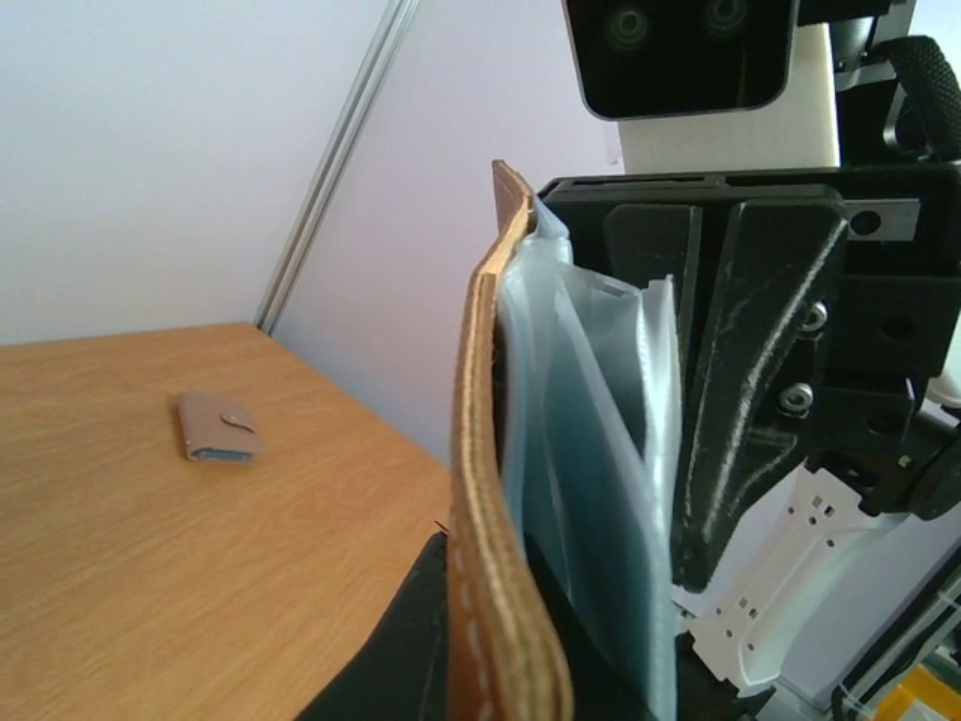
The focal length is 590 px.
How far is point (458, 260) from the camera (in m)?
0.872
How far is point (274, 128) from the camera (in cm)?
78.9
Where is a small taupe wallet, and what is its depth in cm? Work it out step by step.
Location: (218, 427)
Edges: (182, 425), (254, 425)
Span in pixels = 254 - 182 = 72 px
Real span: about 7.7 cm
Depth = focal length * real span / span in pixels = 590 * 7.7 / 72 = 63.1 cm
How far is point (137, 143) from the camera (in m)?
0.640
